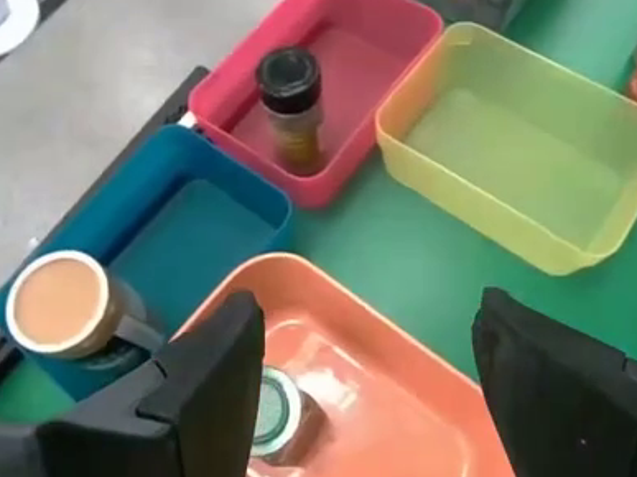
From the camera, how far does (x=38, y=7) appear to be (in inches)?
67.72

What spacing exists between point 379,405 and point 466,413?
0.211 feet

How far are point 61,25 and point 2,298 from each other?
162.8cm

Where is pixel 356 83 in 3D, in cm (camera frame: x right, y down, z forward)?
(3.4, -14.1, 47.8)

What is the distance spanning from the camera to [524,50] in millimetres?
398

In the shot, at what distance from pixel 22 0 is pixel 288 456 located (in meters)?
1.950

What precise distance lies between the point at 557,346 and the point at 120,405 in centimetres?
6.0

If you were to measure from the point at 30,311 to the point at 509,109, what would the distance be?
38.9 cm

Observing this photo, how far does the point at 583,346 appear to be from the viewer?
0.078 m

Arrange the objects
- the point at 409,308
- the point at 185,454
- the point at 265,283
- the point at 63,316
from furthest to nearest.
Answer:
the point at 409,308 → the point at 265,283 → the point at 63,316 → the point at 185,454

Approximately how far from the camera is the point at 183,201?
17.40 inches

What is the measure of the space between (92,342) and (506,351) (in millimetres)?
265

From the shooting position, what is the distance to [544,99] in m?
0.421

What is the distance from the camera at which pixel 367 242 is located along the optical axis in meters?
0.420

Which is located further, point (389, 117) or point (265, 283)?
point (389, 117)

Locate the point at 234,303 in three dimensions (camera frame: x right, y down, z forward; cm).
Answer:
(-1.6, 1.2, 9.9)

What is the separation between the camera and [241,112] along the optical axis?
1.523 ft

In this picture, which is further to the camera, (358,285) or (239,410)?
(358,285)

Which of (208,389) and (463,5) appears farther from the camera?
(463,5)

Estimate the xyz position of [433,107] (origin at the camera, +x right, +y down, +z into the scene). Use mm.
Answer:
(100, -114, 462)

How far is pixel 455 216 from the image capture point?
1.375 feet

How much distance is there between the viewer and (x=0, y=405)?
390mm

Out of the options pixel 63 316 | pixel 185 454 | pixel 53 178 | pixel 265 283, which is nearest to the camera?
pixel 185 454
